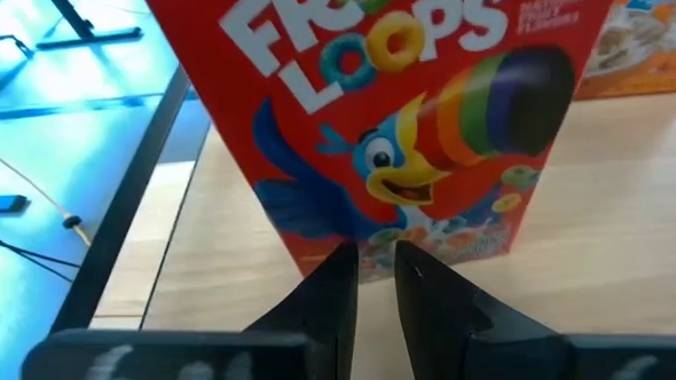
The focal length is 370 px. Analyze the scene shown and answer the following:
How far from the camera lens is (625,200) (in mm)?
135

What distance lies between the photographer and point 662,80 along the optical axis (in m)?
0.16

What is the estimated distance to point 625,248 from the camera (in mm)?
124

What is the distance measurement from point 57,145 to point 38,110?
16.64 inches

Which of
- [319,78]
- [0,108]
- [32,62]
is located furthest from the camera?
[32,62]

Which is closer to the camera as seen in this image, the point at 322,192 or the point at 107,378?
the point at 107,378

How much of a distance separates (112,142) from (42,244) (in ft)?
1.89

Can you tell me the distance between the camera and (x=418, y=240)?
0.353ft

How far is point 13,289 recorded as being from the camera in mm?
1497

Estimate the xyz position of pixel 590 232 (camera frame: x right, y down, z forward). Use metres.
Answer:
(0.090, 0.015, 0.130)

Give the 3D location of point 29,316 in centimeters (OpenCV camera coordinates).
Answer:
(-117.0, 48.0, 141.3)

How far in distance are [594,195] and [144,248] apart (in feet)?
0.61

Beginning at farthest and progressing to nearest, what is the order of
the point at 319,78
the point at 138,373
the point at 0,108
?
1. the point at 0,108
2. the point at 319,78
3. the point at 138,373

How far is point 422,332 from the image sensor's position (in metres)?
0.08

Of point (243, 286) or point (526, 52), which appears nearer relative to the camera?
point (526, 52)

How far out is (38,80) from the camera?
93.75 inches

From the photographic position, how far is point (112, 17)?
272.8cm

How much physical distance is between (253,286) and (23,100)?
9.468 ft

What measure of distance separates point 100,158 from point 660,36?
2130 mm

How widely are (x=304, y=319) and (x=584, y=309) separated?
101 mm

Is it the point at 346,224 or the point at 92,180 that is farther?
the point at 92,180

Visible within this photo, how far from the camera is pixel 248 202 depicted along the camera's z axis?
6.47 inches

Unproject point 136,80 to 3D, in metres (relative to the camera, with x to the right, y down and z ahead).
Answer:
(-1.178, -0.642, 2.194)
